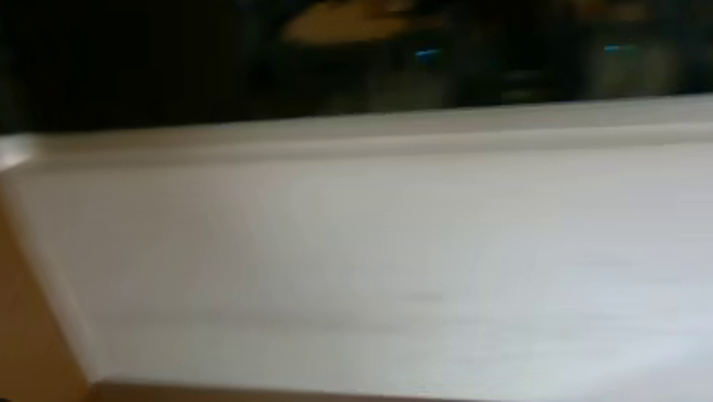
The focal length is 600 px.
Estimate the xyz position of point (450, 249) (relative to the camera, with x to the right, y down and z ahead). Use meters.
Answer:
(0.106, 0.056, 0.688)

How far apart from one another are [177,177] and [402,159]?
10.47 inches

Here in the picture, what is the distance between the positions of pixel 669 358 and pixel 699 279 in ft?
0.38

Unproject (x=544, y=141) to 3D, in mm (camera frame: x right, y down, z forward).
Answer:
(187, -59, 612)

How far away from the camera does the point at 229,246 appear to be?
0.73 m

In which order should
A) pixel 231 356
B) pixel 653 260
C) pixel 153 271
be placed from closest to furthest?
1. pixel 653 260
2. pixel 153 271
3. pixel 231 356

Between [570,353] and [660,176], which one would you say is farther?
[570,353]

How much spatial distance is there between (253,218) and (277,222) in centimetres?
3.0

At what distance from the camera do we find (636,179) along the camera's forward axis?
61.5cm

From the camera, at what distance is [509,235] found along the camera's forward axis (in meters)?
0.67

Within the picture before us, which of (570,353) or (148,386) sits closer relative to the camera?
(570,353)

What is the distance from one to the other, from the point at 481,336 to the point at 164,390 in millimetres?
473

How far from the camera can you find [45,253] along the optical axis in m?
0.79

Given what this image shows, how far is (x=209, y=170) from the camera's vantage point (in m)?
0.69

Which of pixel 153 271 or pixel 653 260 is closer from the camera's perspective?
pixel 653 260

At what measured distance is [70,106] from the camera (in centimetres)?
83.5

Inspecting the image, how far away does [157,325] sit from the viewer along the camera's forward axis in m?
0.82

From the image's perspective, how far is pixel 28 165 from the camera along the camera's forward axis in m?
0.72

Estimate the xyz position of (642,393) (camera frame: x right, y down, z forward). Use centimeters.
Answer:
(35.3, 23.9, 74.6)

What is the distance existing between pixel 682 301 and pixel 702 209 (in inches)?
4.63

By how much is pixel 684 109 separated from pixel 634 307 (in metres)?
0.23

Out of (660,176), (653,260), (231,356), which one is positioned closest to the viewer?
(660,176)

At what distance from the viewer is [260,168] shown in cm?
67.6
